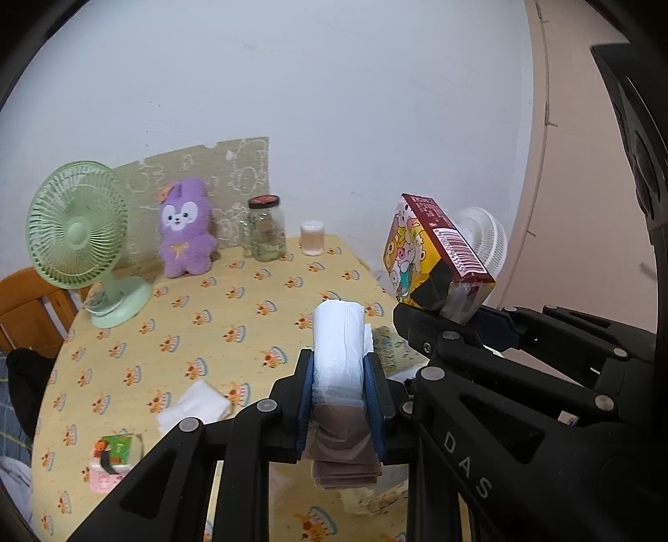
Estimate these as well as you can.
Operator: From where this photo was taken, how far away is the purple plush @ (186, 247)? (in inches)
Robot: 19.2
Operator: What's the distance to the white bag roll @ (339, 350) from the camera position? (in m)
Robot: 0.112
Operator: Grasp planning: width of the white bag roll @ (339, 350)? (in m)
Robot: 0.023
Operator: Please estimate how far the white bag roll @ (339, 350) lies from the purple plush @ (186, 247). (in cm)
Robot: 51.3
